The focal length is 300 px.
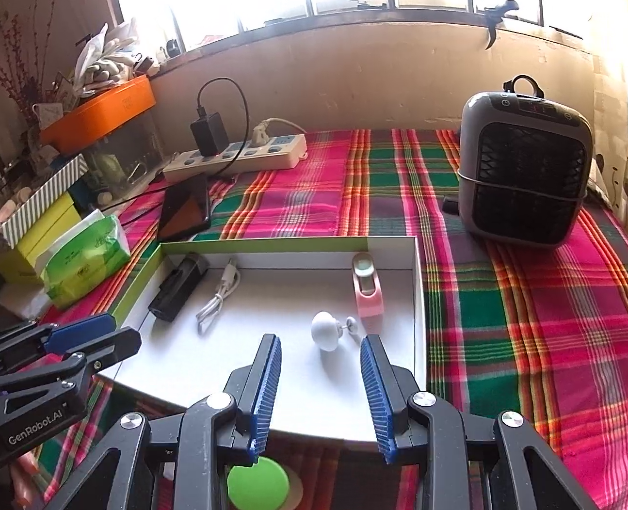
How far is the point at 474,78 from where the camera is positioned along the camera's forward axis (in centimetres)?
39.5

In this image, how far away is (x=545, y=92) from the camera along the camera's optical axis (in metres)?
0.358

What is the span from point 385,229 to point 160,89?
58.4 centimetres

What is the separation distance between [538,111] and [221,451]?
26.1cm

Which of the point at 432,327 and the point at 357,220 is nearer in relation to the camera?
the point at 432,327

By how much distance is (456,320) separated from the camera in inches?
7.65

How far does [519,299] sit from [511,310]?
0.58 inches

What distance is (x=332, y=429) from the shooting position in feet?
0.507

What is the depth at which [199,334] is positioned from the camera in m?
0.224

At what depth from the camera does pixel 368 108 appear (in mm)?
493

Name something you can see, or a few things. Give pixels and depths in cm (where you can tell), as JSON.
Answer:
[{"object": "green disc", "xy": [257, 485], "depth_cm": 11.2}, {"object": "shelf clutter", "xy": [96, 64]}]

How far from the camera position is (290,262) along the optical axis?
0.253m

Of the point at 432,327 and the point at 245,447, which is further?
the point at 432,327

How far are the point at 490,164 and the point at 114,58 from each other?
617 mm

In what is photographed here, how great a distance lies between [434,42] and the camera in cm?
37.5

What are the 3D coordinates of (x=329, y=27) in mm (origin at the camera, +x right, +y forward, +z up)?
(25, 406, 395)

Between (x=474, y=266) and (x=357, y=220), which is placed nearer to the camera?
(x=474, y=266)

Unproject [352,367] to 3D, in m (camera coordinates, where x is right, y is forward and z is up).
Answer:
(0.025, 0.183, -0.073)
